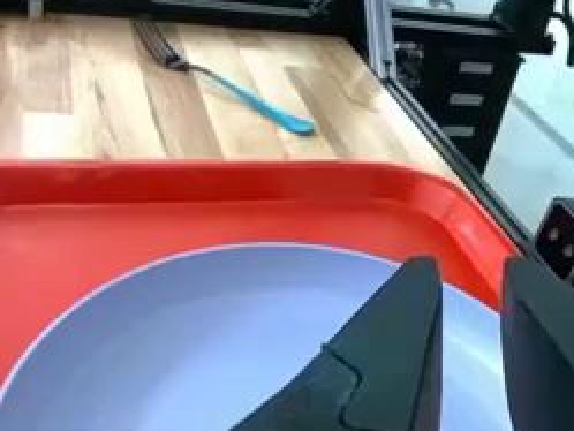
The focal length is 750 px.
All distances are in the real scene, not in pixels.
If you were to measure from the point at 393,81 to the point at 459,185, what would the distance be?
190 millimetres

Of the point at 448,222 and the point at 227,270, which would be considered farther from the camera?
the point at 448,222

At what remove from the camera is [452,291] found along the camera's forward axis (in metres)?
0.394

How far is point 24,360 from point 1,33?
1.427 feet

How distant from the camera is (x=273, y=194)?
51.6 cm

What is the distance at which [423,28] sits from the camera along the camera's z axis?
83.1 cm

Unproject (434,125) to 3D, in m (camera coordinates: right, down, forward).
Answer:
(0.134, -0.081, 0.662)

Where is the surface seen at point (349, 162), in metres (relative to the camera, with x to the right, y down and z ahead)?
(0.046, -0.038, 0.534)

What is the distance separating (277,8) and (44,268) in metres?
0.465

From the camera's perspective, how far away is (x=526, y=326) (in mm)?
86

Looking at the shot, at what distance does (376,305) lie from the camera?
8.8cm

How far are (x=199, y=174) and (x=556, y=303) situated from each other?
42.4 centimetres

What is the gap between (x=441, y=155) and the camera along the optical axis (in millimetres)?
619

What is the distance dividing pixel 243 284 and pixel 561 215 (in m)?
0.214

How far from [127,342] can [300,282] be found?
0.095m

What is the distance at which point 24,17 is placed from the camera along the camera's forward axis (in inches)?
27.98

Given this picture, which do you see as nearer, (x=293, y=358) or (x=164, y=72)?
(x=293, y=358)

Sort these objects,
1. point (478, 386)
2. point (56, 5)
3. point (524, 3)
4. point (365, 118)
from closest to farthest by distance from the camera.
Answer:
1. point (478, 386)
2. point (365, 118)
3. point (56, 5)
4. point (524, 3)

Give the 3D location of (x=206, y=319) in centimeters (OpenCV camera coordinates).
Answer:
(-3.9, 5.2, 39.0)

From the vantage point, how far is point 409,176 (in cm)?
53.5

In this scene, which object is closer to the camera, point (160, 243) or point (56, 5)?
point (160, 243)

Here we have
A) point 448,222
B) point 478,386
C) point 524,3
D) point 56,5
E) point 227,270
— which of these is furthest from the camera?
point 524,3

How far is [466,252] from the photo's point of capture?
494 mm
